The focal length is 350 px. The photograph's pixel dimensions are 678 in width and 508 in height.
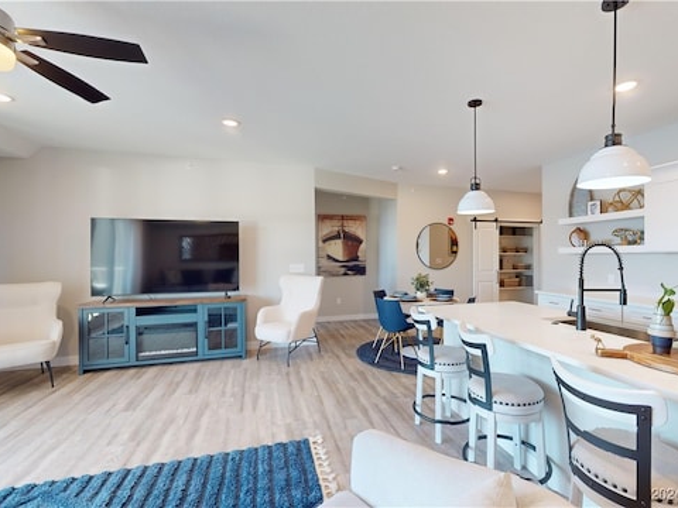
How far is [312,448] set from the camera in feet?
7.75

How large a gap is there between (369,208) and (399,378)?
4161 millimetres

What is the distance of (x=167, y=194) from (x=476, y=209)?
380 cm

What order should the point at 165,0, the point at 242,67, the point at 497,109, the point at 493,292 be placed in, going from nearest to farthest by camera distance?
the point at 165,0 → the point at 242,67 → the point at 497,109 → the point at 493,292

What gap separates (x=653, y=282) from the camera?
132 inches

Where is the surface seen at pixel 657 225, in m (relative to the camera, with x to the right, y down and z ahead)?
(3.01, -0.27, 3.05)

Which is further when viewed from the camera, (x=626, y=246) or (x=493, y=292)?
(x=493, y=292)

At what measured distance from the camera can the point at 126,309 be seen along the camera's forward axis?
4.15m

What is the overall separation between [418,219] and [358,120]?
3.43 m

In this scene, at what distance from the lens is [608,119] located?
2.96 metres

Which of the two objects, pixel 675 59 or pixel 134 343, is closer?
pixel 675 59

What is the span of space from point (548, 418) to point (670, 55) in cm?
233

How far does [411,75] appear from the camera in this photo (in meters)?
2.34

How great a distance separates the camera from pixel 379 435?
1.06 meters

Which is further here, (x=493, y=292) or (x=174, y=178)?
(x=493, y=292)

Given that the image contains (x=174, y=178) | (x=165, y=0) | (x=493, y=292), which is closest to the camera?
(x=165, y=0)

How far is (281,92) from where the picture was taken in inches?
105

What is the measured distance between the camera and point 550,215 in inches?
178

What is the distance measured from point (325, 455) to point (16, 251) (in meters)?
4.29

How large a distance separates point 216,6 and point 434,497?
7.19 feet

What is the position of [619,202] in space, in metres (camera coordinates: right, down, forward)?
(3.15, -0.58, 3.65)

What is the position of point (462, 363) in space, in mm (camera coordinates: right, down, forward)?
(838, 733, 2278)

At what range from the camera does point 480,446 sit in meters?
2.27
